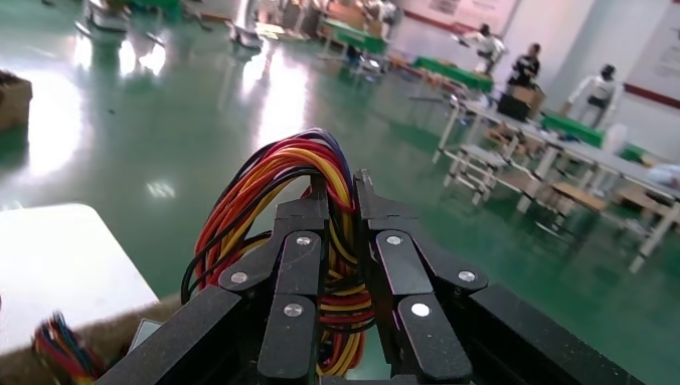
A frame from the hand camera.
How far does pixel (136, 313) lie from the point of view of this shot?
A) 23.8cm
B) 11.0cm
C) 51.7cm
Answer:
C
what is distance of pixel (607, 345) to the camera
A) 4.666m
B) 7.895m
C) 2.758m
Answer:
C
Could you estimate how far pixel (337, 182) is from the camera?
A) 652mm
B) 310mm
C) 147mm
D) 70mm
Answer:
C
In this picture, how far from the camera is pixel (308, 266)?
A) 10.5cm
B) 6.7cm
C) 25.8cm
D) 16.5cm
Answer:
A
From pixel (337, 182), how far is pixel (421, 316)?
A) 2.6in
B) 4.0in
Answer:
A
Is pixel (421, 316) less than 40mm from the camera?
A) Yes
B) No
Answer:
B
